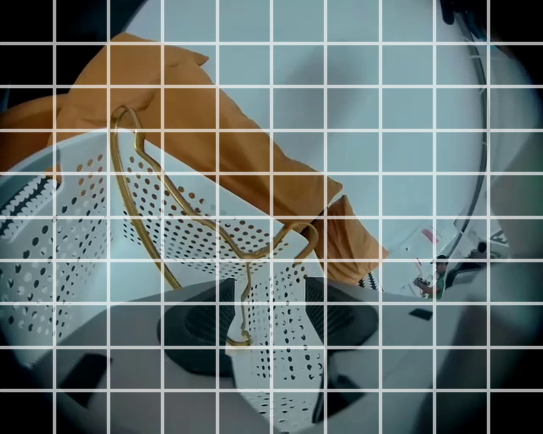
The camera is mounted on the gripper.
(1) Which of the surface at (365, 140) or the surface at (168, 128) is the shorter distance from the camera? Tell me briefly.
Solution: Pretty sure it's the surface at (168, 128).
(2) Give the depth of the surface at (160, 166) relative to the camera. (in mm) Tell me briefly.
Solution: I'd estimate 123mm.
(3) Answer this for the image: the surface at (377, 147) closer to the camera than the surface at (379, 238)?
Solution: yes
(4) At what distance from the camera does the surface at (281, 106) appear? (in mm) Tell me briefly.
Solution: About 325mm from the camera.
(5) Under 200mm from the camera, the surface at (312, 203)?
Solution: no
